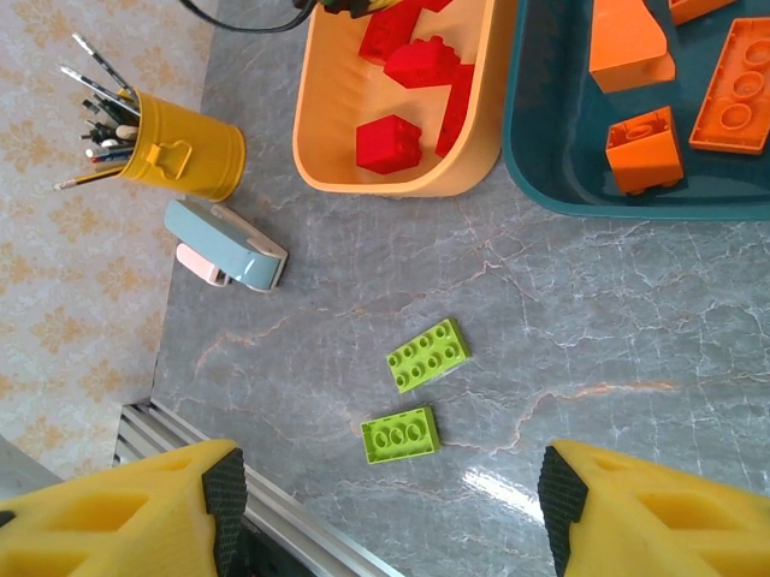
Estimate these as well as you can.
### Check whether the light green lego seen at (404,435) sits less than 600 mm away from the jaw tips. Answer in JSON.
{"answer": true}

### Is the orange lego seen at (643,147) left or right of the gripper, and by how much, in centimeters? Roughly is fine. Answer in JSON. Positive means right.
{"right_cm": 13}

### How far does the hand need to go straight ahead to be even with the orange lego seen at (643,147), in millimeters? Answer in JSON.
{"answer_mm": 183}

